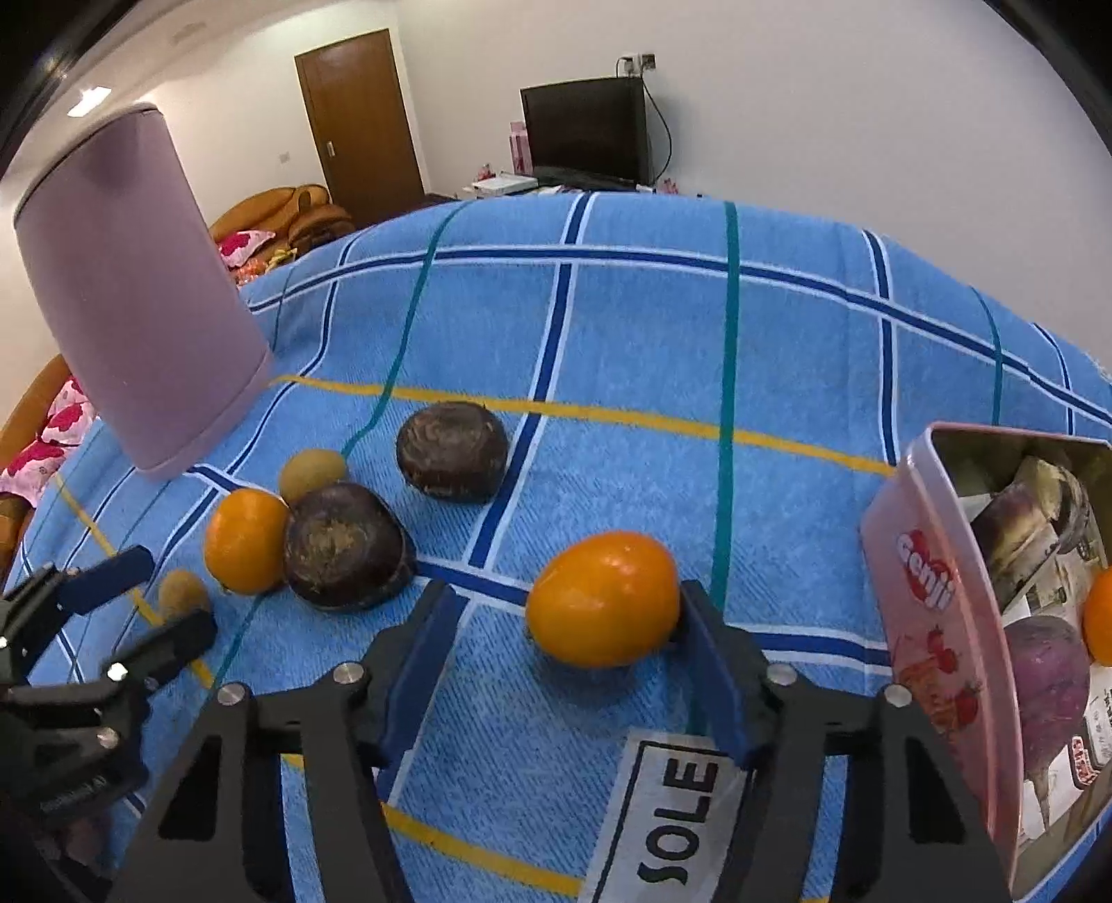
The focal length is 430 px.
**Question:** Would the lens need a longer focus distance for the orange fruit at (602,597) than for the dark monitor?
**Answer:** no

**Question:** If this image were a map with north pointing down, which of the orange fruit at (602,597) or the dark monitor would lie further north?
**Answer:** the orange fruit

